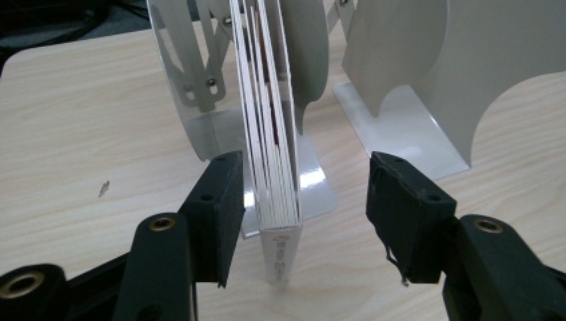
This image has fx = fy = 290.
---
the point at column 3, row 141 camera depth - 27.7 centimeters
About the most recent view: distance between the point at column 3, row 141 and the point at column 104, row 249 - 16.5 centimeters
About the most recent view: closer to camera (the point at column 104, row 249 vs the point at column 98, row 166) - The point at column 104, row 249
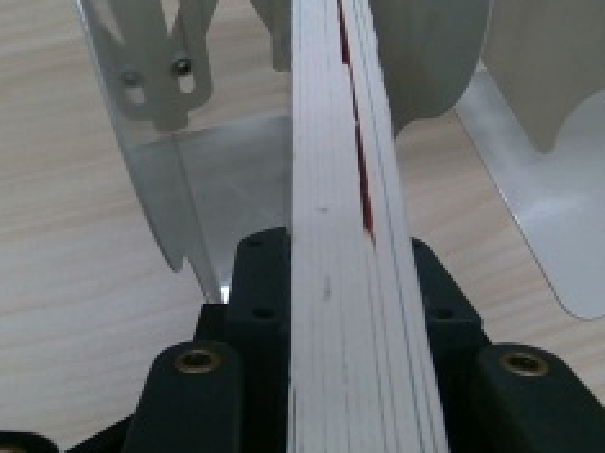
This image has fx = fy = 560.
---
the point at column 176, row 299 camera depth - 22.4 centimeters
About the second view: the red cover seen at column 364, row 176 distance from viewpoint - 9.6 centimeters
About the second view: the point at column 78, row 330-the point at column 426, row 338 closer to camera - The point at column 426, row 338
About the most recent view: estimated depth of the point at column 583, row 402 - 6.7 centimeters
